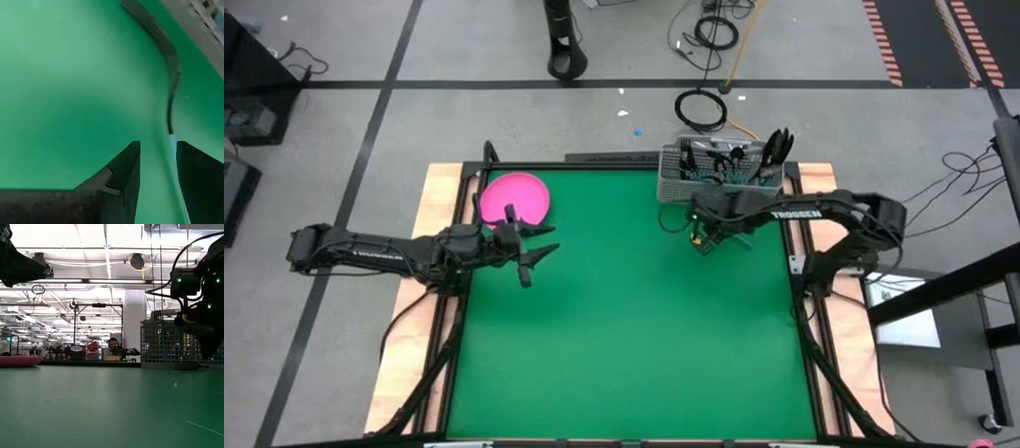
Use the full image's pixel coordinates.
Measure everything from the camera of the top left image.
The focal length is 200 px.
by how far is the dark fork at (x=165, y=59) above or below the gripper axis in the wrist cam image
Options: up: 41 mm | down: 41 mm
up: 41 mm
How far forward of the tool tip is the dark fork at (x=165, y=59), along the tool axis?
Options: 286 mm | 158 mm | 88 mm | 49 mm
49 mm
How far must I translate sideways so my jaws align with the dark fork at (x=165, y=59) (mm)?
right: 7 mm
